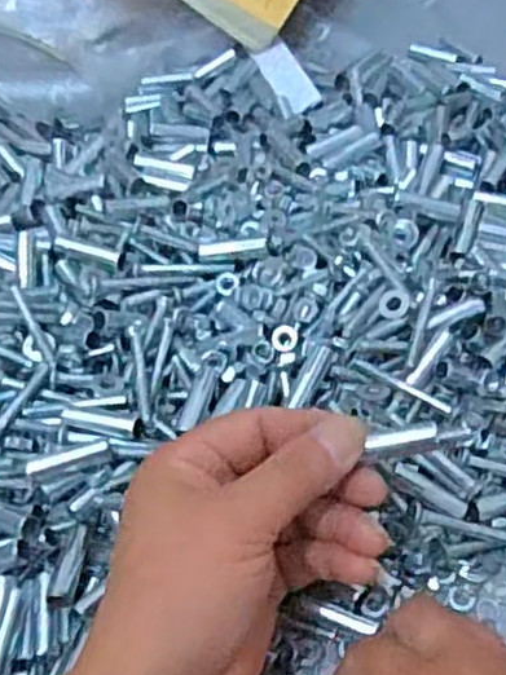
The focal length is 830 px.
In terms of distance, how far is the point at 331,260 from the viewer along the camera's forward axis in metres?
0.456

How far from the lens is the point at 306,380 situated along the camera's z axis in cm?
39.9

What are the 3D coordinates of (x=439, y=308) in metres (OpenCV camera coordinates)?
(0.097, -0.015, 0.430)

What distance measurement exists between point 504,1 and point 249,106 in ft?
0.852

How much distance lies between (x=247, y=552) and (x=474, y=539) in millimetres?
141

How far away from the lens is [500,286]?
451 mm

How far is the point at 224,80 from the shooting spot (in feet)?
2.062

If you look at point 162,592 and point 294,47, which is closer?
point 162,592

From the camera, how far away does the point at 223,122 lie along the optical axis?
0.577 meters

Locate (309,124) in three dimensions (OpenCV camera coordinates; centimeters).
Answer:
(3.9, -13.8, 55.8)

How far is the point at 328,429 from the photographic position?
0.313 metres

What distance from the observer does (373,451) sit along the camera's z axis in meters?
0.316

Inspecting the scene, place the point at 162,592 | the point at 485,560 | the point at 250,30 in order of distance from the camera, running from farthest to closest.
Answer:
the point at 250,30 → the point at 485,560 → the point at 162,592

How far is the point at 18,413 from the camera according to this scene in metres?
0.425

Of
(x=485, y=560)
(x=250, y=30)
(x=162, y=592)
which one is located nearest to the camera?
(x=162, y=592)

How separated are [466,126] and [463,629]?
34.8 cm

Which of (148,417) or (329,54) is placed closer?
(148,417)

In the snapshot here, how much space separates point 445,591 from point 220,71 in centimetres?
42.2

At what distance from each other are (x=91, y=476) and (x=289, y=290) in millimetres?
143

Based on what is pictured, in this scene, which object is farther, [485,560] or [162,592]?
[485,560]

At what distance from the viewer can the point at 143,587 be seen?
0.284 metres

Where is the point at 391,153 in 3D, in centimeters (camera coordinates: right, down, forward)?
(8.8, -11.4, 52.7)

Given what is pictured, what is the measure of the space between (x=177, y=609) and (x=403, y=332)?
199 mm
